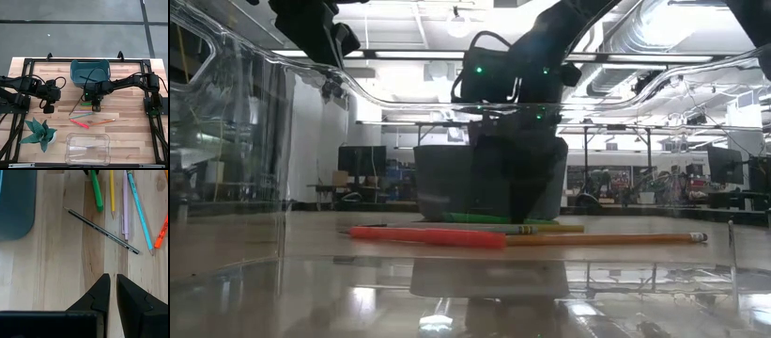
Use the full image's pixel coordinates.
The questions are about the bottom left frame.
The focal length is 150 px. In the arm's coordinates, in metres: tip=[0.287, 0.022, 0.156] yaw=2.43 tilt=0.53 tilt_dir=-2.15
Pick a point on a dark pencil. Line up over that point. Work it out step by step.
Dark pencil: at (100, 230)
Where the gripper would land: (114, 282)
Error right in the image ≈ -0.025 m
Error up in the image ≈ 0.098 m
Image right, in the arm's axes = (cos(yaw), sin(yaw)) = (cos(2.43), sin(2.43)) = (-0.757, 0.653)
Image up, in the arm's axes = (-sin(yaw), cos(yaw)) = (-0.653, -0.757)
Move = error right · image right + error up · image up = -0.025 · (-0.757, 0.653) + 0.098 · (-0.653, -0.757) = (-0.045, -0.091) m
Goal = tip + move = (0.287, 0.022) + (-0.045, -0.091) = (0.242, -0.069) m
Distance to move = √((-0.045)² + (-0.091)²) = 0.102 m
Lined up already (within 0.02 m)? 0.102 ≥ 0.02, so no
